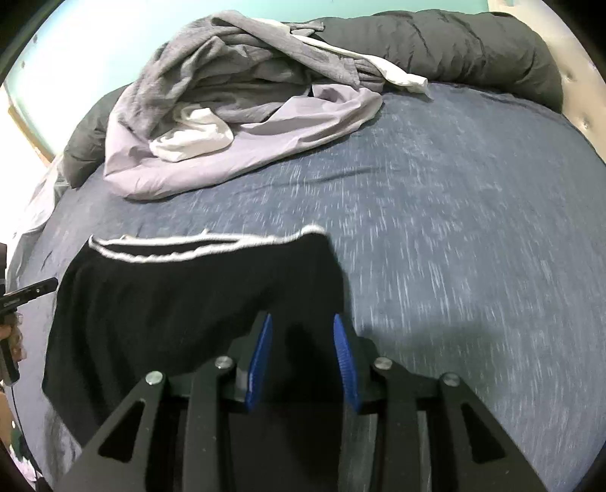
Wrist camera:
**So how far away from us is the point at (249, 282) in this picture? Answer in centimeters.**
16.8 centimeters

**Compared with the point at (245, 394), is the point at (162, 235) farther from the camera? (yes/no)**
Yes

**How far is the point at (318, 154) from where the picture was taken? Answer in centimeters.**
26.4 centimeters

